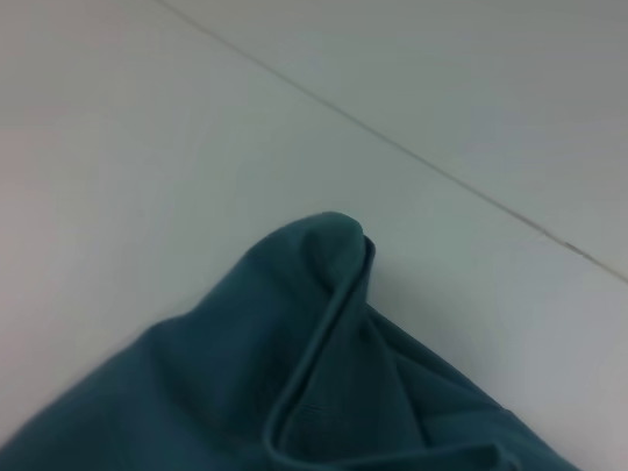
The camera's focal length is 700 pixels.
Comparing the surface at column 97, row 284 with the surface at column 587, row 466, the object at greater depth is the surface at column 97, row 284.
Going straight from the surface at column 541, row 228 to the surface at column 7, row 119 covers 12.8 inches.
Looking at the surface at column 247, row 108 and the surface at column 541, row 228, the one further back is the surface at column 247, row 108.
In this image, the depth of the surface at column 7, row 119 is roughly 17.4 inches.
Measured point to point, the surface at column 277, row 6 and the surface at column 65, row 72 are 6.6 inches apart.
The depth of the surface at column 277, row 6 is 21.4 inches.
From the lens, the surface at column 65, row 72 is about 18.7 inches away.
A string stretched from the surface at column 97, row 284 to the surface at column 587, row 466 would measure 9.5 inches.
